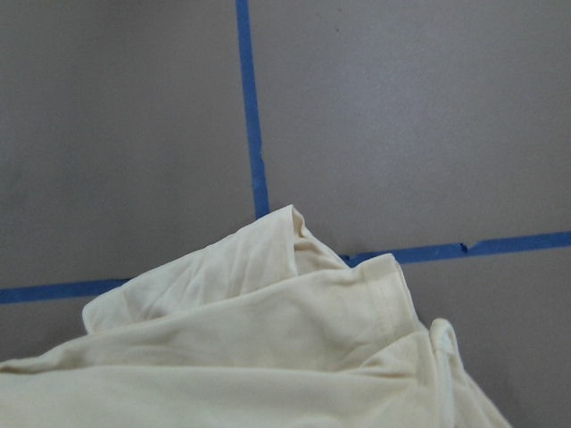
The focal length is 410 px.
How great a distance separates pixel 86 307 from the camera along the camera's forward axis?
0.26 meters

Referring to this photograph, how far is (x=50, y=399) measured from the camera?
0.24 meters

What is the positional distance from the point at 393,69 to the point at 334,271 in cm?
16.5

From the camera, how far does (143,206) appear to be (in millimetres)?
287

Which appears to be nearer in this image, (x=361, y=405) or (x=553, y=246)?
(x=361, y=405)

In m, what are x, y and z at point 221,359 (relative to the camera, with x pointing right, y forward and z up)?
(-0.039, 0.246, -0.088)

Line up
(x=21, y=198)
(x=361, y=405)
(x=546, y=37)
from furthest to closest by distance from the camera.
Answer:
(x=546, y=37) → (x=21, y=198) → (x=361, y=405)

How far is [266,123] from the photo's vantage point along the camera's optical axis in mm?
304

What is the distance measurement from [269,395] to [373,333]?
0.07 metres

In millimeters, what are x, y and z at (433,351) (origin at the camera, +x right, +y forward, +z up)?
(82, 232, -78)

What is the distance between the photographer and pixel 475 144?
291mm

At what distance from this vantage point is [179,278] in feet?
0.87

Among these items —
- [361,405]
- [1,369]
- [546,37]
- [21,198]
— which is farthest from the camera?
[546,37]

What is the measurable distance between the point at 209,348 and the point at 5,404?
125 millimetres

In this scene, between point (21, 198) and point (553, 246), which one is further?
point (21, 198)

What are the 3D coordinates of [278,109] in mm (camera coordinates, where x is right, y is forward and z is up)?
(-6, 307, 77)

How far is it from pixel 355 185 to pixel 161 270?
14.1 cm

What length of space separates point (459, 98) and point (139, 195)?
9.49 inches

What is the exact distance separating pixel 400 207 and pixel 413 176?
25 mm

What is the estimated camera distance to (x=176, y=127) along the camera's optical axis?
1.003ft

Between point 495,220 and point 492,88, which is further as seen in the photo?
point 492,88

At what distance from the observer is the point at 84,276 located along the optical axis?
0.895 feet

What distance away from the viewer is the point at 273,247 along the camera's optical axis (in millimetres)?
263
